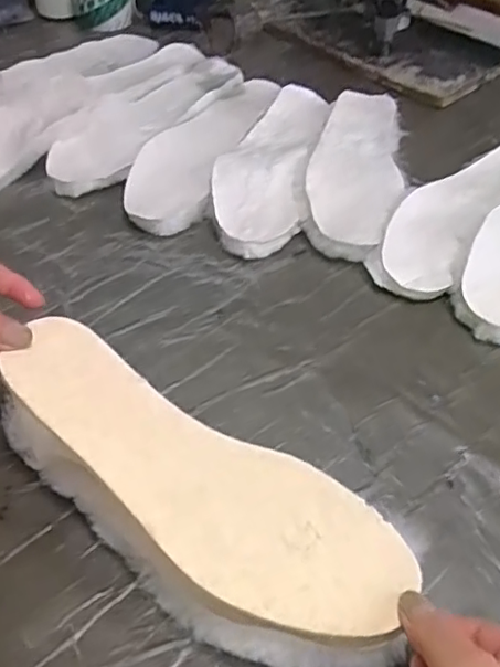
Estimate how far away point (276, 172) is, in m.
0.65
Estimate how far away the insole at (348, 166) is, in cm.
65.6
